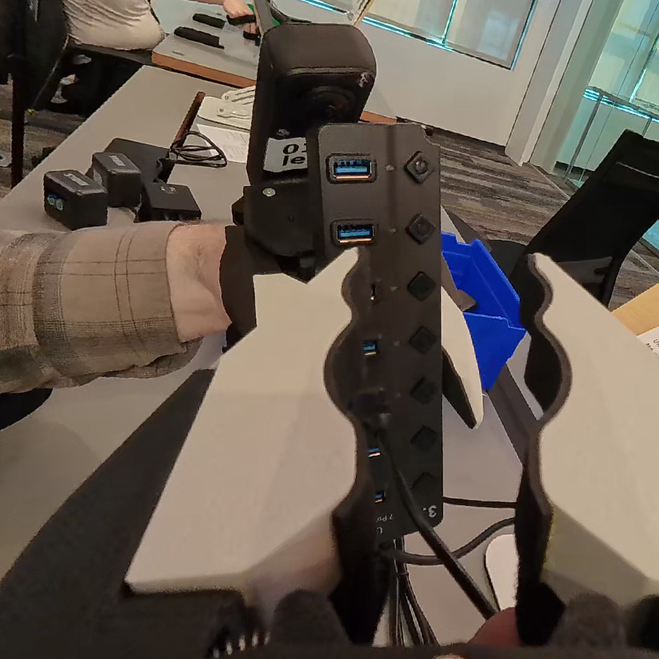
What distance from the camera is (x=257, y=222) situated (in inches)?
10.59

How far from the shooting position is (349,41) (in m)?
0.222

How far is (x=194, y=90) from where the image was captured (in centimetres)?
164.0

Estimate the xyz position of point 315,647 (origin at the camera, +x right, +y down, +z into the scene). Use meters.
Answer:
(0.000, 0.030, 0.056)

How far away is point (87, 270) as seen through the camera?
365 millimetres

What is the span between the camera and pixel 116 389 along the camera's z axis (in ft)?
1.680

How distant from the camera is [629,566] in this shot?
5.9cm

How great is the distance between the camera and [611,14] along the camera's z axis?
14.242ft

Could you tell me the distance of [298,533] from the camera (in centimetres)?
7.0

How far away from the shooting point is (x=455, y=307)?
252mm
